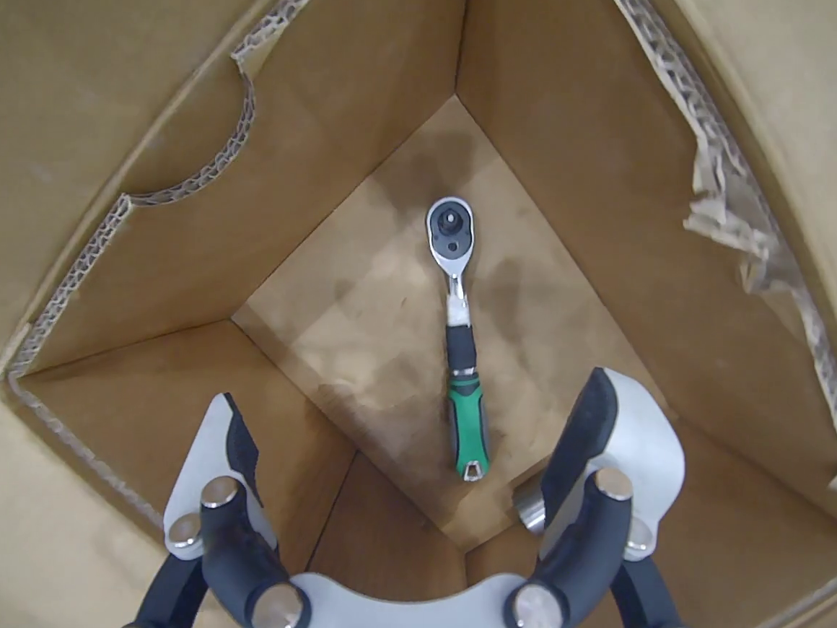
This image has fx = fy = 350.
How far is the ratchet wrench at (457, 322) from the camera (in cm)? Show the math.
True size: about 20.8 cm
Endpoints: (447, 197), (471, 482)
Size in the image = sqrt((471 - 447)^2 + (482 - 197)^2) = 286 px
Distance = focal length * true size / size in the image = 350 * 20.8 / 286 = 25.5 cm
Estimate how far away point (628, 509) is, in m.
0.072
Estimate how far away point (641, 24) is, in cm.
8.2
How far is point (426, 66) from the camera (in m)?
0.162
